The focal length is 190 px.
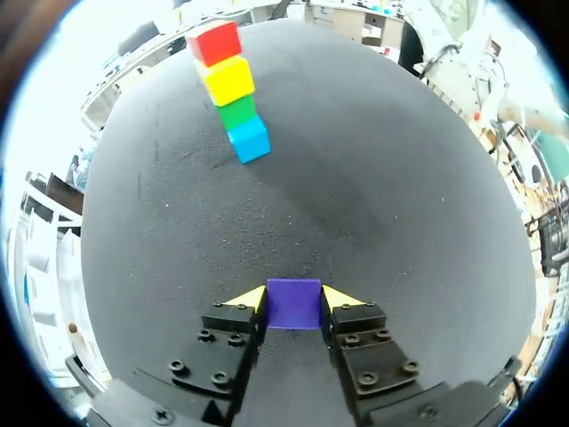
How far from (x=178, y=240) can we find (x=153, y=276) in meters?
0.047

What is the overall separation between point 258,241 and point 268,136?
10.8 cm

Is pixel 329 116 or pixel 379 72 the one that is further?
pixel 379 72

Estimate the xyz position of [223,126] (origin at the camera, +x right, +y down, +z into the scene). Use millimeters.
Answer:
(-81, -106, 190)

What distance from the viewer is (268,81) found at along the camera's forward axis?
21.9 centimetres

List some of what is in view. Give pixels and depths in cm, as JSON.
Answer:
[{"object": "purple cube", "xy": [293, 307], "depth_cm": 9.8}]

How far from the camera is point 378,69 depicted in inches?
9.11

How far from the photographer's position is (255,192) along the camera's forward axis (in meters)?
0.158

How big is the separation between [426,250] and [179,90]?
0.440 meters

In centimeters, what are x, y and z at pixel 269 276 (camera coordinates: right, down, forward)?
(-1.7, 4.4, 13.5)

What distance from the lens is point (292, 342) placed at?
0.118m

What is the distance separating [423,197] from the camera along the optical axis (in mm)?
149

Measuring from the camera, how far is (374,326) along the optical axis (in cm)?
6.5

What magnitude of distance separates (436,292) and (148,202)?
0.303 m

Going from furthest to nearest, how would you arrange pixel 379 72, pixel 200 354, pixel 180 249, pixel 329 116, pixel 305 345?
pixel 379 72, pixel 329 116, pixel 180 249, pixel 305 345, pixel 200 354

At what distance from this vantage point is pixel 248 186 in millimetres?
161

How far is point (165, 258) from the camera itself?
0.142 metres

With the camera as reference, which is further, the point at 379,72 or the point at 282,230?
the point at 379,72
